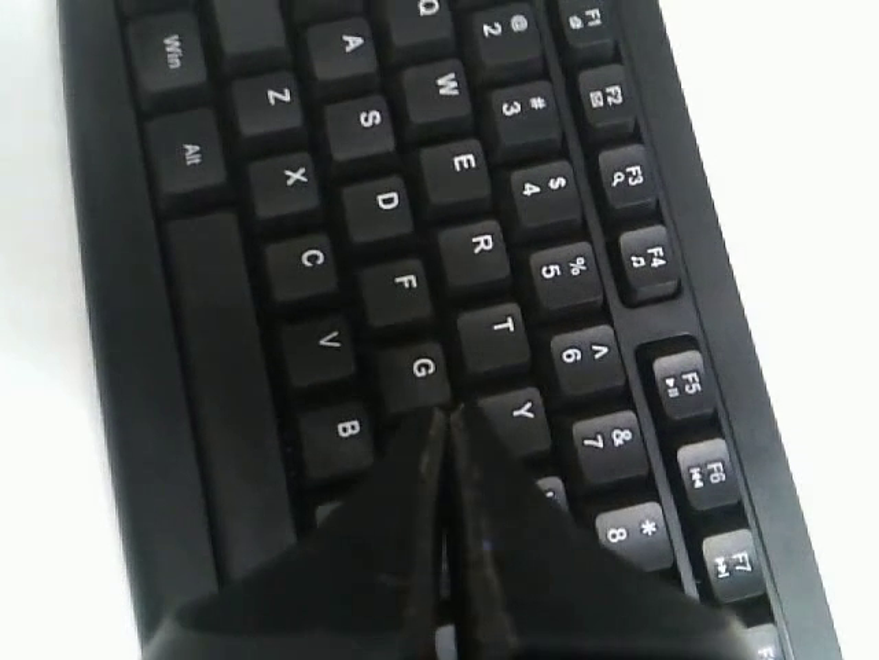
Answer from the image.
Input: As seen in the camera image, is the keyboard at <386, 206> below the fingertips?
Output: No.
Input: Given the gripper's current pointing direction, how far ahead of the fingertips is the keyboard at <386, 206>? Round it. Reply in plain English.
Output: Moving straight along its axis, the tool tip reaches the level of the keyboard at <386, 206> after 0.05 m.
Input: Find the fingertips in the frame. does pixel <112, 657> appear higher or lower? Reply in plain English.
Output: In the frame, pixel <112, 657> appears lower than the fingertips.
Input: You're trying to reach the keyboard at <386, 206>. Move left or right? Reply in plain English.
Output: To line up with the keyboard at <386, 206>, the gripper must shift left.
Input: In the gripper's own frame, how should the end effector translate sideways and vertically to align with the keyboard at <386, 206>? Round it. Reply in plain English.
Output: The sideways and vertical offset from the gripper's axis to the keyboard at <386, 206> is 0.01 m to the left and 0.04 m up.
